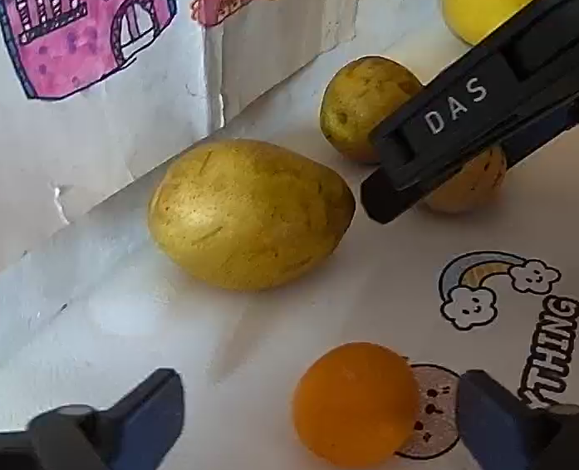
quick check: the small orange at (355, 403) or the large yellow-green fruit at (252, 214) closer to cam? Answer in JSON.
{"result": "small orange"}
camera to the spot at (59, 244) distance pls
Give it in millimeters. Answer in JSON.
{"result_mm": 207}
For the spot at (341, 380) and the spot at (110, 135), whose distance to the camera is larger? Answer in JSON.
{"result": "spot at (110, 135)"}
Say how far the spot at (341, 380) is from the small orange at (355, 403). Give it in millimeters. Answer in JSON.
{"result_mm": 7}
Is the spot at (274, 193) more than 400 mm from where the picture was taken? Answer in JSON.
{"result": false}
Depth to the spot at (544, 364), please. Give it in millimeters. Answer in JSON.
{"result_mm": 192}
